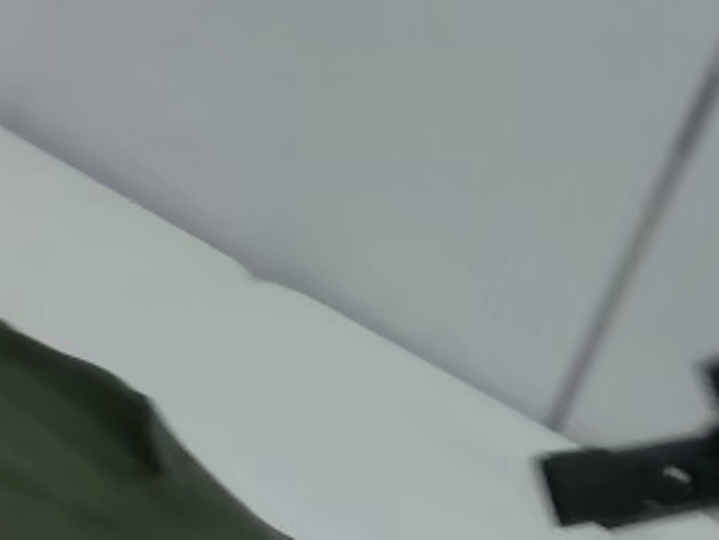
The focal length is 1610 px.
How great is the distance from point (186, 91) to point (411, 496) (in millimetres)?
369

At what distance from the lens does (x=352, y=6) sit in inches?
35.83

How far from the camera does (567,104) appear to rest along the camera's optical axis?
86.5 centimetres

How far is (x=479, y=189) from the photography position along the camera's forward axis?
34.91 inches

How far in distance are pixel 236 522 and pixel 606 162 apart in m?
0.411

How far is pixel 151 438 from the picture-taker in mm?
557

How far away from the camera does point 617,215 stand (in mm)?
858

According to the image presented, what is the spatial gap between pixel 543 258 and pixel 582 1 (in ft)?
0.450

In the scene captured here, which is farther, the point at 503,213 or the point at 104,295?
the point at 503,213

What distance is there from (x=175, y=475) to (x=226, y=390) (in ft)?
0.533

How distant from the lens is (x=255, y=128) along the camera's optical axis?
0.939m

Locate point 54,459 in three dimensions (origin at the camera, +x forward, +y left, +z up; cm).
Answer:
(53.6, 10.3, -6.4)

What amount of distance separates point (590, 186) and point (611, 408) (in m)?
0.119

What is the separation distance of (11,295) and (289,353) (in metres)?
0.156

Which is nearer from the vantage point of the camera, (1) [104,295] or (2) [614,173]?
(1) [104,295]

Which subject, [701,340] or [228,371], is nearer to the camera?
[228,371]

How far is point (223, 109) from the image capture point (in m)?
0.947

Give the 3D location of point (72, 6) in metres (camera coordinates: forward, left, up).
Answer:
(0.982, 0.175, 0.161)

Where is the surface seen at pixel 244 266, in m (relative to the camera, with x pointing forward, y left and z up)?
(0.942, 0.068, 0.002)

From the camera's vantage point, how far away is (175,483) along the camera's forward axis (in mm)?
526

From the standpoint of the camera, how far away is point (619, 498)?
0.504m
